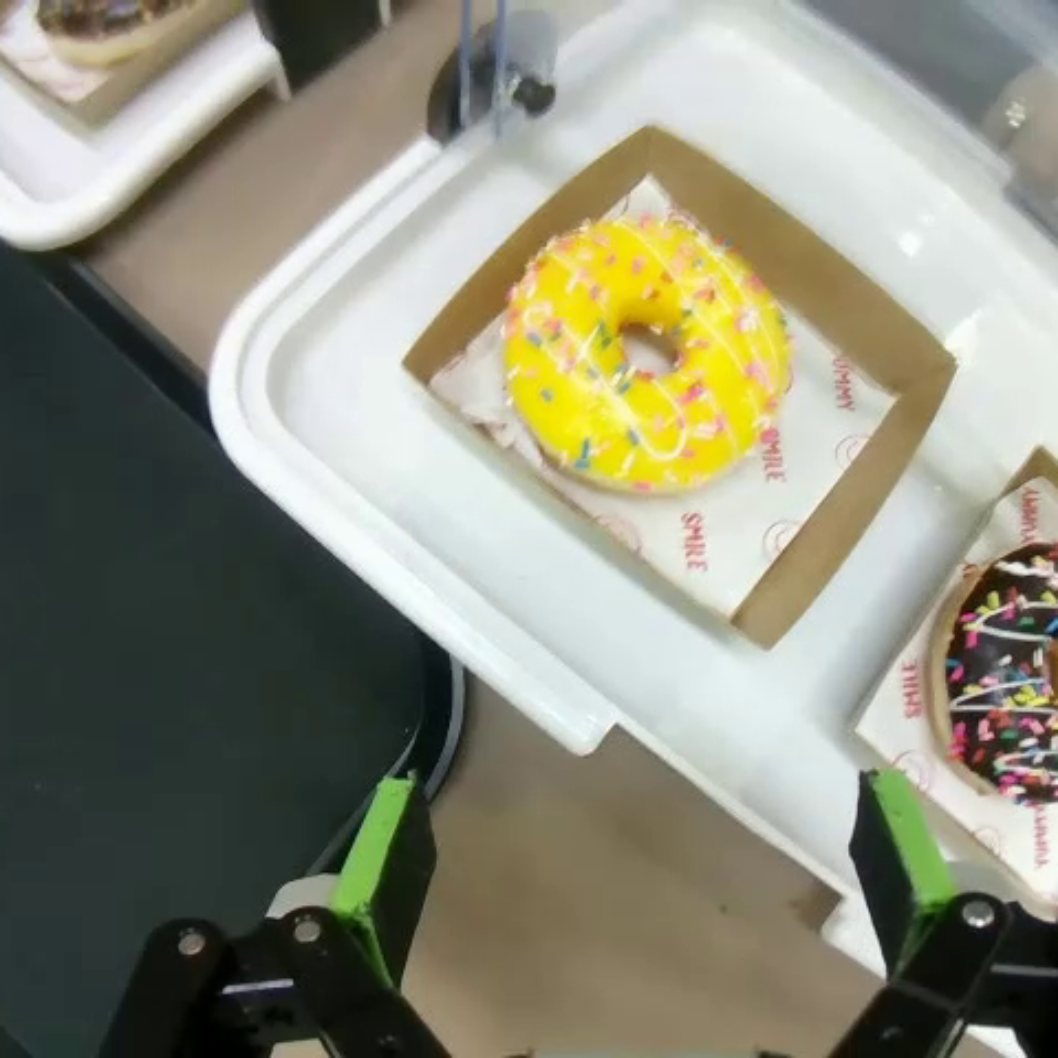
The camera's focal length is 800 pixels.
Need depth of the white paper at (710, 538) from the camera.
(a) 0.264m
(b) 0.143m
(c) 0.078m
(a)
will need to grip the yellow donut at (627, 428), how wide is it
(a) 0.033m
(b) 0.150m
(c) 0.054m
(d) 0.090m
(d)
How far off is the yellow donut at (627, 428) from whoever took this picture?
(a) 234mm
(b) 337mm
(a)
